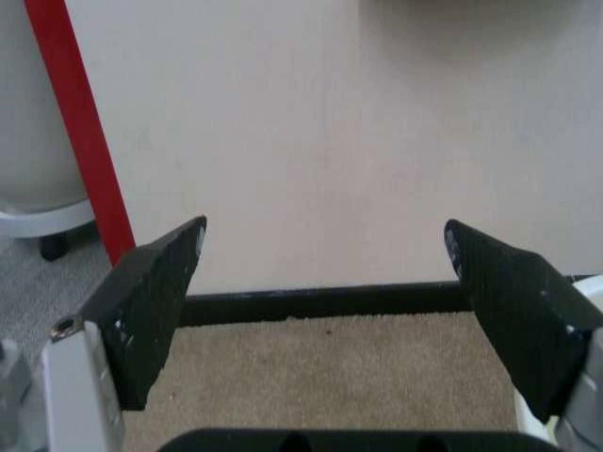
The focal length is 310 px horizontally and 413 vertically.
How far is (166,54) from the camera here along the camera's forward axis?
1.352 ft

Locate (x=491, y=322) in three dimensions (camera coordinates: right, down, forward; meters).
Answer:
(0.062, 0.022, 0.097)

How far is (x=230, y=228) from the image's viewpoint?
1.676 feet

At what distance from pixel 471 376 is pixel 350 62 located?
40.5cm

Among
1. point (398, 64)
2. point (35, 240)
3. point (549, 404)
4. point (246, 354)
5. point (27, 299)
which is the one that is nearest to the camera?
point (549, 404)

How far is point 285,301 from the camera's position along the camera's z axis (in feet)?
1.845

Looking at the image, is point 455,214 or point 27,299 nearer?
point 455,214

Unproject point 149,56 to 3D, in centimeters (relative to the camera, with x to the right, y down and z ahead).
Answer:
(-20.3, -17.6, 41.3)

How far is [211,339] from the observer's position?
56.5 centimetres

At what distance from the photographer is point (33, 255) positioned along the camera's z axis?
0.787 meters

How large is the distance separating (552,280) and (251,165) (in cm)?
42.1

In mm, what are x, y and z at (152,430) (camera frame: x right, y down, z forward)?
(-221, 229, 459)

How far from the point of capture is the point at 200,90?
0.430 metres

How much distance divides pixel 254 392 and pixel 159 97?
36.3cm

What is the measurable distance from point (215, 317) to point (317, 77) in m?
0.374

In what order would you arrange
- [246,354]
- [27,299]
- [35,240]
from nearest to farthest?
1. [246,354]
2. [27,299]
3. [35,240]

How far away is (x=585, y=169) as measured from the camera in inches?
17.79

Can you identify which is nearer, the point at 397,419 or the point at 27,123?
the point at 397,419

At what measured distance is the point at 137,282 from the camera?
8.5 centimetres

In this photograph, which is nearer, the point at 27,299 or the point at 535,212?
the point at 535,212

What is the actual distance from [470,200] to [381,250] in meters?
0.151

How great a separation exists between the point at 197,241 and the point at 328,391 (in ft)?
1.346

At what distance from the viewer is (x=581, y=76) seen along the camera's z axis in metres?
0.405
